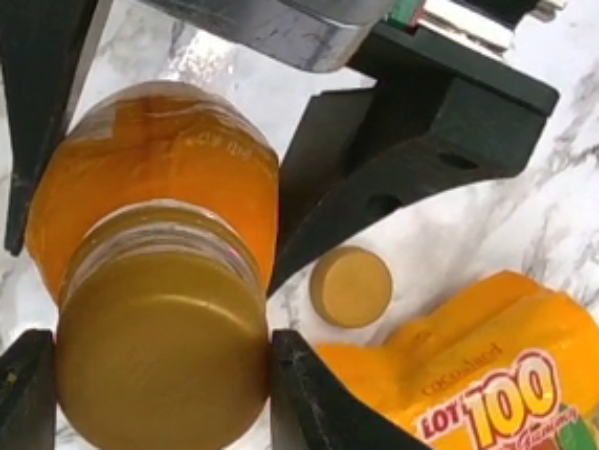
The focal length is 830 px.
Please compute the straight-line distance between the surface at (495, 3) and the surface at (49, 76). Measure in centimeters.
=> I'd say 10.6 centimeters.
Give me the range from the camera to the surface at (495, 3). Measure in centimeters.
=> Maybe 10.1 centimeters.
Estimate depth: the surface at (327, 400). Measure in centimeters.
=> 10.7 centimeters.
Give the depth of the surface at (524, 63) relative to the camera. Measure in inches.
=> It's roughly 17.5 inches from the lens.
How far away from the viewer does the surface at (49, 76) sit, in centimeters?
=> It's roughly 17.4 centimeters from the lens.
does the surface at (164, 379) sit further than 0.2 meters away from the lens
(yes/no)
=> No
